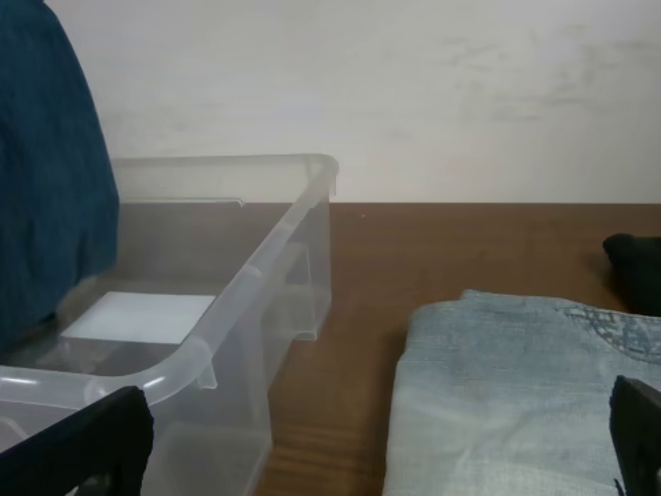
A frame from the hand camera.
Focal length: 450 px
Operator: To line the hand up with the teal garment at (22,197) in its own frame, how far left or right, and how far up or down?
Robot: 22.4 centimeters left, 2.0 centimeters down
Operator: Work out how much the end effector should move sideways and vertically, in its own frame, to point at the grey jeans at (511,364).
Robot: 9.0 centimeters right, 10.7 centimeters down
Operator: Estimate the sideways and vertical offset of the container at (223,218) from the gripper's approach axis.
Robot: 13.8 centimeters left, 8.5 centimeters down
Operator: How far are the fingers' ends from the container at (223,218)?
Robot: about 37.2 centimeters
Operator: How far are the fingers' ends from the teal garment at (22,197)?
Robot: about 30.4 centimeters
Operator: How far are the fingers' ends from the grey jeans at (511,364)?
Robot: about 20.2 centimeters
